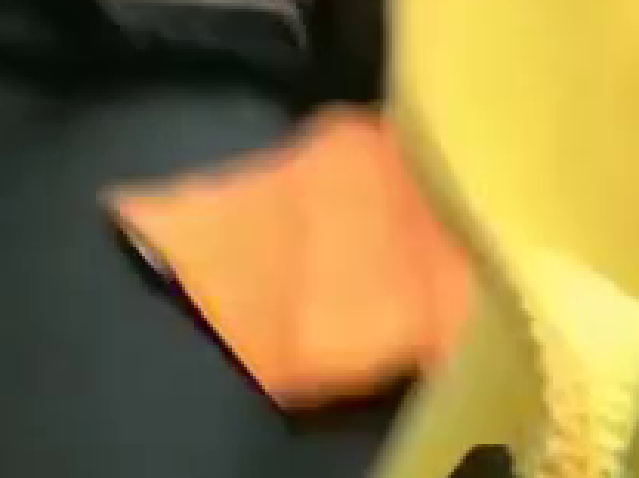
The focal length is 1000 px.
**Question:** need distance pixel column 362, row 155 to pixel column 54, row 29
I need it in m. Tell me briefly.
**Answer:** About 0.199 m.

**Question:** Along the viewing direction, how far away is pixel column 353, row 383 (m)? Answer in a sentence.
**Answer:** That's 0.377 m.

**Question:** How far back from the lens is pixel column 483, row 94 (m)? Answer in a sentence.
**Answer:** It's about 0.136 m away.

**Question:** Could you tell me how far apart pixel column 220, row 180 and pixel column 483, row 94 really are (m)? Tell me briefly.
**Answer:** Just about 0.345 m.

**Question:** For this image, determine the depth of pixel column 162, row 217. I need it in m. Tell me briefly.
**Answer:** Approximately 0.441 m.

